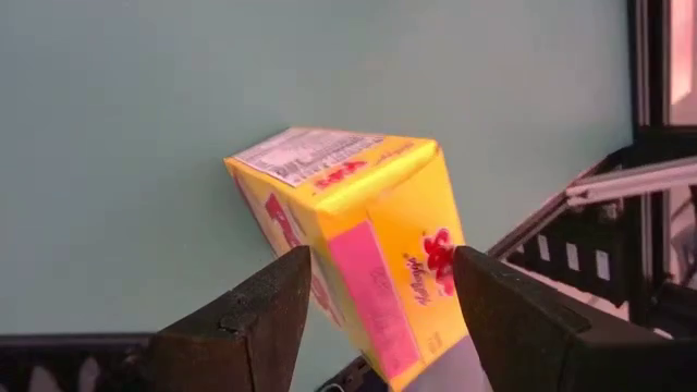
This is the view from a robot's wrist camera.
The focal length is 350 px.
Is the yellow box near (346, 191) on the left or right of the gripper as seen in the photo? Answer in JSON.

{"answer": "left"}

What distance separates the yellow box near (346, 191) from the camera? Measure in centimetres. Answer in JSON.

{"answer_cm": 9.1}

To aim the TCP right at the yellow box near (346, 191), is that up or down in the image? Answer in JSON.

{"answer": "up"}

